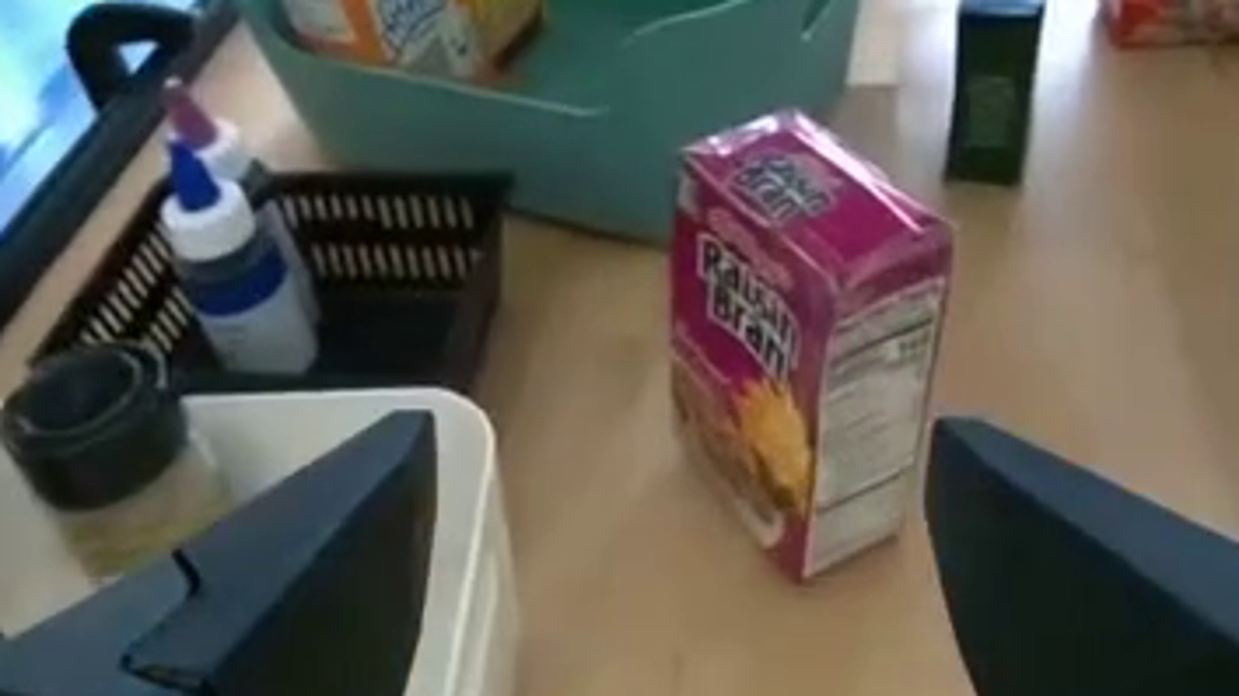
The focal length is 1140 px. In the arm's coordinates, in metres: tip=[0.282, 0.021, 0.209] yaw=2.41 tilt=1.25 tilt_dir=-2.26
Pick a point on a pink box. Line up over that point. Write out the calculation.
Pink box: at (806, 341)
Spot straight below the gripper: below the picture
Gap right in the picture ≈ 0.033 m
Gap up in the picture ≈ 0.138 m
Picture right, in the arm's axes = (cos(yaw), sin(yaw)) = (cos(2.41), sin(2.41)) = (-0.744, 0.668)
Picture up, in the arm's axes = (-sin(yaw), cos(yaw)) = (-0.668, -0.744)
Move = gap right * picture right + gap up * picture up = 0.033 * (-0.744, 0.668) + 0.138 * (-0.668, -0.744) = (-0.117, -0.081) m
Goal = tip + move = (0.282, 0.021) + (-0.117, -0.081) = (0.165, -0.060) m
Distance to move = sqrt((-0.117)^2 + (-0.081)^2) = 0.142 m
Lined up already (within 0.02 m)? 0.142 >= 0.02, so no
